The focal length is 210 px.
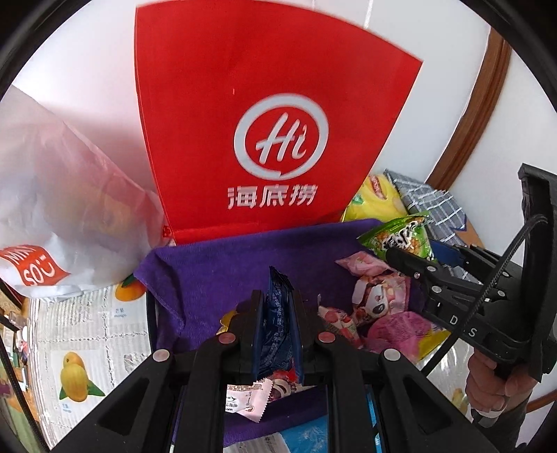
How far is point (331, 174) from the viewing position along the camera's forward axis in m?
0.211

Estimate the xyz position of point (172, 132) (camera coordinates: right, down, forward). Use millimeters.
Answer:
(-76, -81, 130)

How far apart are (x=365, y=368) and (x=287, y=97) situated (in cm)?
17.1

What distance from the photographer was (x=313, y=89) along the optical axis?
0.131m

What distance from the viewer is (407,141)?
37.5 centimetres

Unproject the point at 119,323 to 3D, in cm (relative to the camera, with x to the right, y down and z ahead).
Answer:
(-18.0, 9.4, 18.7)

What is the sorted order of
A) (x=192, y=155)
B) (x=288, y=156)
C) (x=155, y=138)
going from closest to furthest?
(x=155, y=138) < (x=192, y=155) < (x=288, y=156)

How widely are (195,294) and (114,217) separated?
4.91 inches

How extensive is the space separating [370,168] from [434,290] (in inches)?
6.42

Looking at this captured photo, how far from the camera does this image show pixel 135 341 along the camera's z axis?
0.182 m

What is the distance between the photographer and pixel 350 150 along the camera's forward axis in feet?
0.623

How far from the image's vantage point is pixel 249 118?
142 millimetres

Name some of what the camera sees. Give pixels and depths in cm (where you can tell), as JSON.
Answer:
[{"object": "purple cloth", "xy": [216, 265], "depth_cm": 24.9}, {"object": "white plastic Miniso bag", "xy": [52, 216]}, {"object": "blue box", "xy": [306, 432]}, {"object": "fruit-print table cover", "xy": [91, 342]}, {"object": "dark blue snack packet", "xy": [275, 314], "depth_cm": 11.4}, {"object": "red paper bag", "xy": [265, 132], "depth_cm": 15.6}]

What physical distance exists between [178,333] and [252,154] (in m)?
0.190

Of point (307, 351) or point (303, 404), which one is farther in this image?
point (303, 404)

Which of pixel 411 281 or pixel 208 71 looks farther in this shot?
pixel 411 281

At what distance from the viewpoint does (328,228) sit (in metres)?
0.281

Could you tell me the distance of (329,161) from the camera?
19.8cm
